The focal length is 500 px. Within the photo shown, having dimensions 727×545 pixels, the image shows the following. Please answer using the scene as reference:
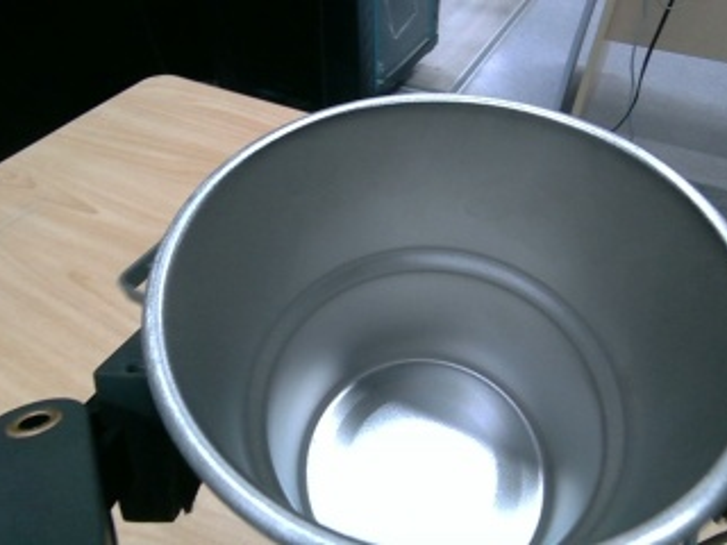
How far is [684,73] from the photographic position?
181.6 centimetres

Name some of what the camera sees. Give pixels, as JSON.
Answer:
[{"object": "shiny steel cup", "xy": [453, 375]}]

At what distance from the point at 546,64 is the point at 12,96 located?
1753 millimetres

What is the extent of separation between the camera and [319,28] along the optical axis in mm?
1291

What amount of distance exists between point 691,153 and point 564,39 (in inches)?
33.86

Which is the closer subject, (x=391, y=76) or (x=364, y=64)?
(x=364, y=64)

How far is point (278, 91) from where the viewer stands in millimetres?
1478

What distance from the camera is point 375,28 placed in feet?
4.84

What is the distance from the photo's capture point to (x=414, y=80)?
1.84 meters

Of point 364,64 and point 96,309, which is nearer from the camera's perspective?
point 96,309

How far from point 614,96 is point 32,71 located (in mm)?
1713

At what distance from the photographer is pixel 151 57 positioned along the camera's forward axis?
128.1cm

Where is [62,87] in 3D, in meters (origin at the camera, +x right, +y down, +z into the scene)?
(-0.653, -0.403, 1.100)

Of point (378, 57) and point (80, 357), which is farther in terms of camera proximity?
point (378, 57)

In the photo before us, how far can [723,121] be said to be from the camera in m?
1.59

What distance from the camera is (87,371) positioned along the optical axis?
297 millimetres

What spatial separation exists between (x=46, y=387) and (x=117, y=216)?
147 mm

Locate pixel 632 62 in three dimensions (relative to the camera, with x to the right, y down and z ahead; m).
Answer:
(1.022, -0.797, 1.811)
